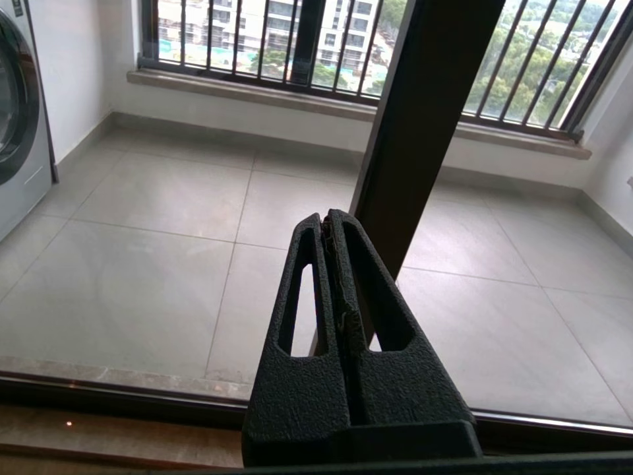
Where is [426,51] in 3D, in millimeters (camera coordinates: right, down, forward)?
(132, -226, 522)

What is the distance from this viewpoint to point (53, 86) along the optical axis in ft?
4.671

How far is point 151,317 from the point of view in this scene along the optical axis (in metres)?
1.165

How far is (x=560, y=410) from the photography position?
1249 mm

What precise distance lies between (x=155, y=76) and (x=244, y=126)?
477 mm

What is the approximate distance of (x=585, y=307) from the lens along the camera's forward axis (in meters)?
1.651

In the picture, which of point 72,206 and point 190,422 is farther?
point 72,206

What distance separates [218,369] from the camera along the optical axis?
109.0 centimetres

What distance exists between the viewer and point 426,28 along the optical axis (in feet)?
1.669

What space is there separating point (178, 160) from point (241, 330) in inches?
36.41

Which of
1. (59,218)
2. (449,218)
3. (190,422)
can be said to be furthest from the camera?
(449,218)

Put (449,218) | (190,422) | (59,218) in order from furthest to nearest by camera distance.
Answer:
1. (449,218)
2. (59,218)
3. (190,422)

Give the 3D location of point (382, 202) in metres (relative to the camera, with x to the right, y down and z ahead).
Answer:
(0.097, -0.052, 0.642)

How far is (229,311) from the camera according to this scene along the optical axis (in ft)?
4.097

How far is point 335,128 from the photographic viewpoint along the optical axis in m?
2.146

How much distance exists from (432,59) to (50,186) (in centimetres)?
139.5

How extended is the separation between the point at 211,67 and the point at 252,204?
0.893 m

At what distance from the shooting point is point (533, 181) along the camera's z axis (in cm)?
237.1

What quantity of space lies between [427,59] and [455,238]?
4.565 ft

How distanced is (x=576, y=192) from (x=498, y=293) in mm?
1196

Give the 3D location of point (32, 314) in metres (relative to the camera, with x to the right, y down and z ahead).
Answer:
(-0.765, 0.207, 1.081)

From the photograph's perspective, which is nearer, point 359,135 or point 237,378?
point 237,378
